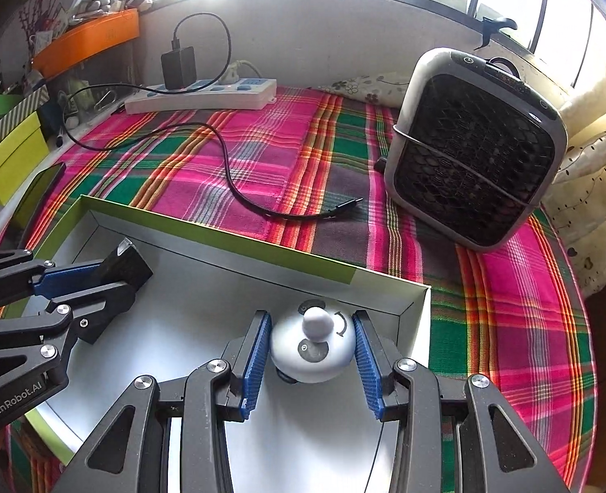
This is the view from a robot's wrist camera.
Question: Which is at a greater distance from the camera, point (209,369) or the grey fan heater at (474,147)?
Answer: The grey fan heater at (474,147).

Question: Tell me the distance from the viewpoint to the black charger at (179,68).
Answer: 266 mm, roughly.

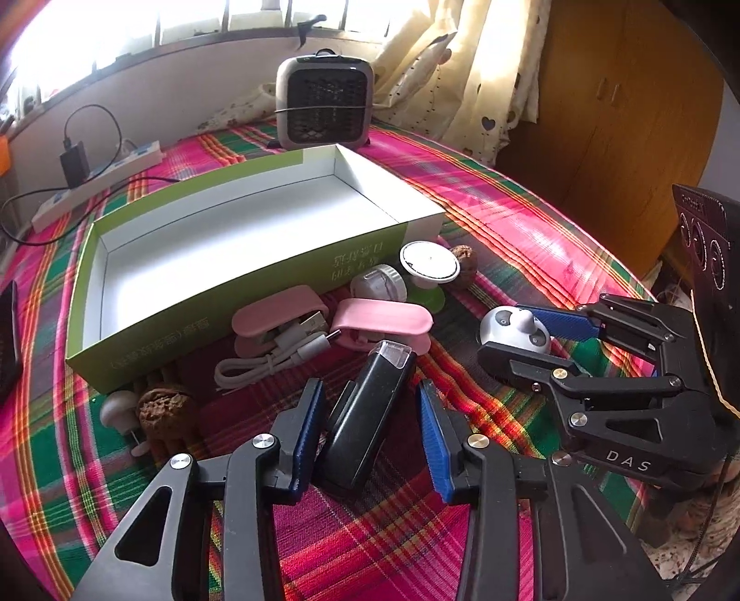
Question: Which is at a greater distance from the camera, the empty green-and-white box at (222,296) or the white-topped green stand at (428,266)?
Answer: The white-topped green stand.

Question: Tell me the distance from the viewpoint to point (373,359).
Answer: 114 mm, roughly.

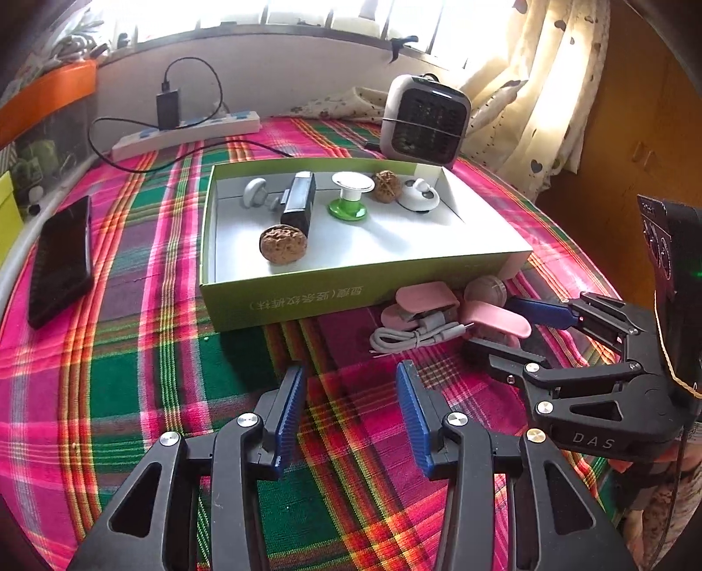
Question: Which is at a greater distance from the camera, the plaid cloth at (145,360) or point (143,272)?
Answer: Point (143,272).

Question: Tell me the distance from the viewpoint to point (523,183).
Answer: 771 mm, roughly.

